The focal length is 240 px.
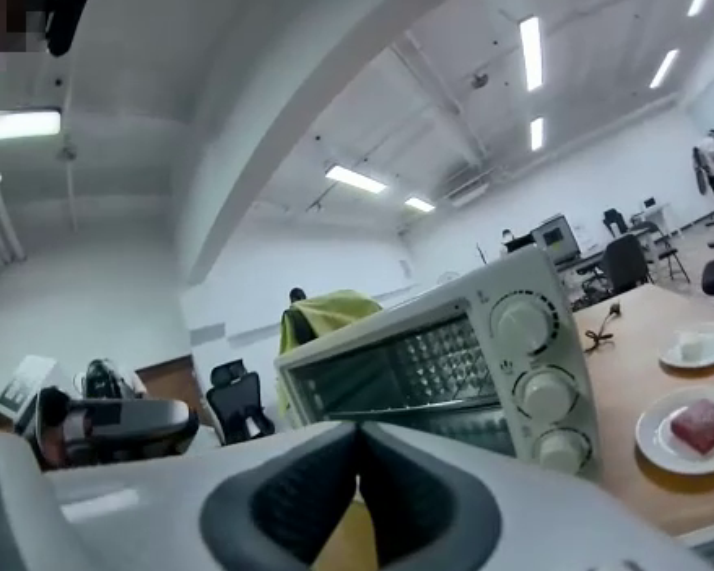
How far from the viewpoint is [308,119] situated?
3.987ft

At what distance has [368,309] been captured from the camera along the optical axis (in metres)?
0.910

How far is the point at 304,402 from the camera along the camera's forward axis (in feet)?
1.336

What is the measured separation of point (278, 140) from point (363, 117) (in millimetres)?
2017

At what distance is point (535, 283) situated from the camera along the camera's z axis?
6.53 inches

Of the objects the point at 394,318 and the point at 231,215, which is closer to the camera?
the point at 394,318

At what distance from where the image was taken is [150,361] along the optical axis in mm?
1924

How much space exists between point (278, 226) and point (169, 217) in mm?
1546

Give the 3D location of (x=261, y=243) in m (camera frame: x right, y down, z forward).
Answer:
(-1.349, -0.606, 3.326)

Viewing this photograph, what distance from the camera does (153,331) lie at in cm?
205.5

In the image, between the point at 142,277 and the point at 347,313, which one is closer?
the point at 347,313

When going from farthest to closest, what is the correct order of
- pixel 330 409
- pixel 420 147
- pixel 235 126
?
pixel 420 147 > pixel 235 126 > pixel 330 409

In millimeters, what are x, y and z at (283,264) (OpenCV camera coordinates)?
(-1046, -309, 3438)

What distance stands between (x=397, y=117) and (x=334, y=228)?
216.2 cm

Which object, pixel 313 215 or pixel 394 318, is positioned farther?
pixel 313 215

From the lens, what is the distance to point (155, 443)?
12.5cm

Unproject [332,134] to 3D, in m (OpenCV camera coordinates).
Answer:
(-0.309, -1.921, 2.864)

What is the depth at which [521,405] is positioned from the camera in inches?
7.01

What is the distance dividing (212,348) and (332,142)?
291.1 cm

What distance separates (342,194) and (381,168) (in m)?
0.771

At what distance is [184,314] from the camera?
7.548 ft

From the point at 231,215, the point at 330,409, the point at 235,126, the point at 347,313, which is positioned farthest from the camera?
the point at 231,215

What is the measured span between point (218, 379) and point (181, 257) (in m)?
1.444
